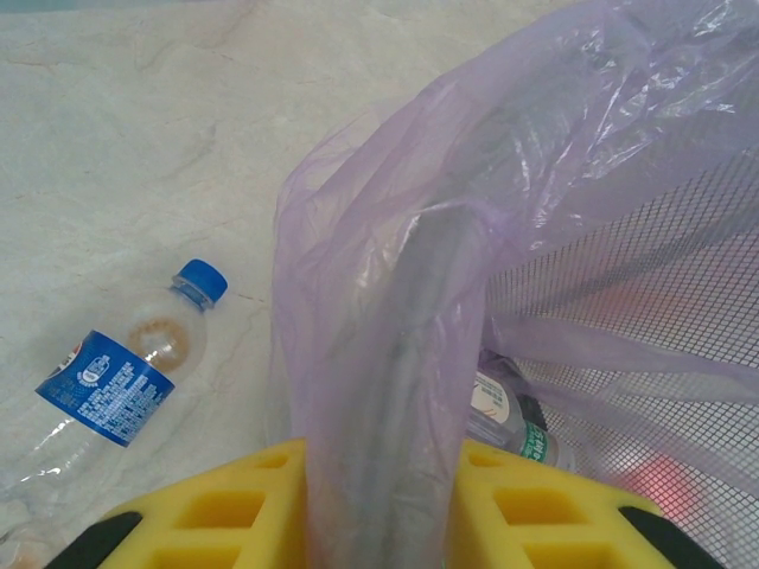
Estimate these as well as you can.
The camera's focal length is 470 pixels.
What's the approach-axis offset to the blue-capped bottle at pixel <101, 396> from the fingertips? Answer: ~123 mm
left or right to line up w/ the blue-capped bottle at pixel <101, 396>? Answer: Left
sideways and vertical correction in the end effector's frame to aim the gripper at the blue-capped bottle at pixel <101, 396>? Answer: 142 mm left, 85 mm down
